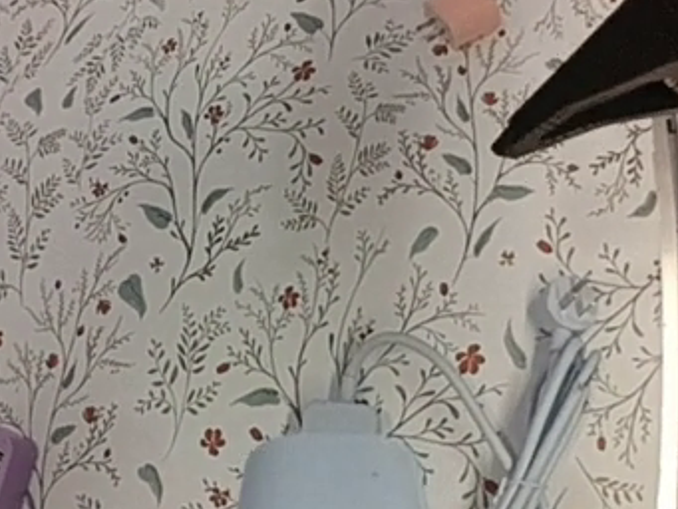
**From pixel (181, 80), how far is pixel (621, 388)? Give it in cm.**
39.7 cm

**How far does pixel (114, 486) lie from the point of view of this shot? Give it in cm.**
41.4 cm

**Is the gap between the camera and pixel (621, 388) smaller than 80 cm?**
Yes

